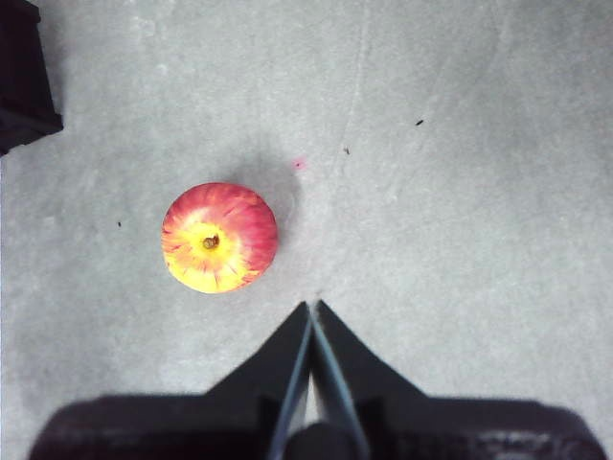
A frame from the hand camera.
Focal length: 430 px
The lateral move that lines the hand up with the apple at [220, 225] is 0.058 m to the left.
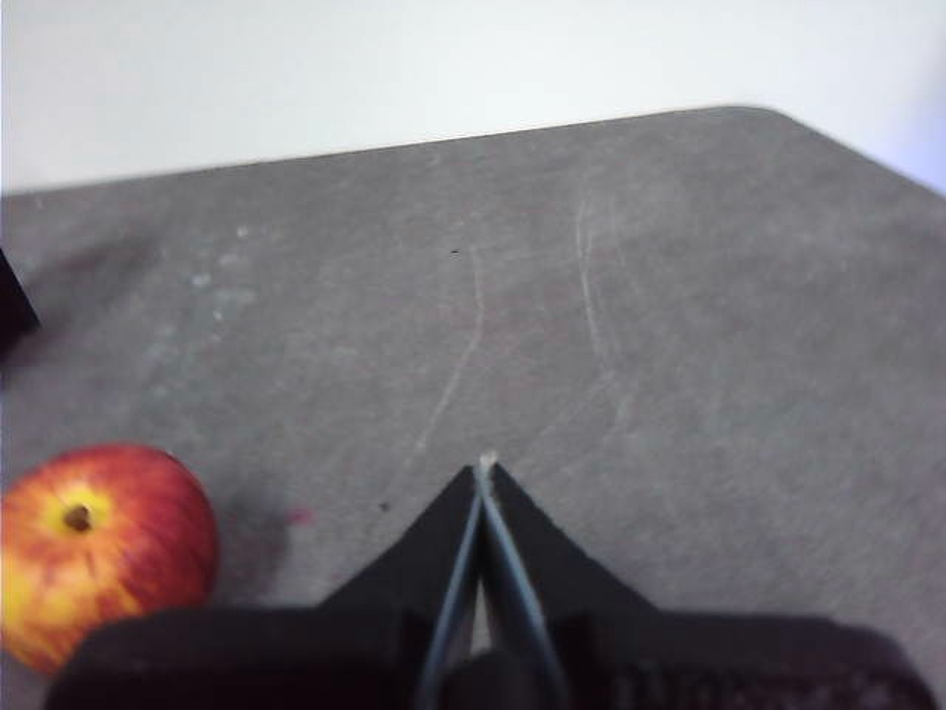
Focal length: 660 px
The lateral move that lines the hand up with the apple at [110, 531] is 0.119 m to the left.
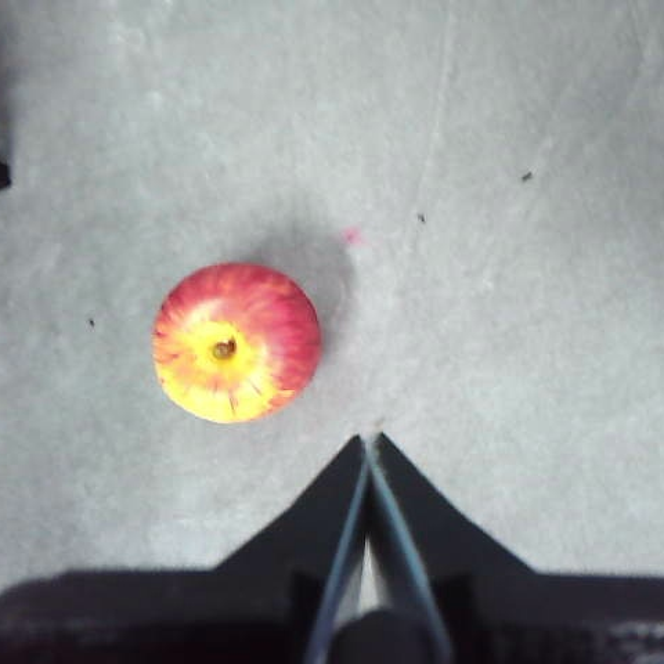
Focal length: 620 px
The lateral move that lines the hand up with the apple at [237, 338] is 0.058 m to the left.
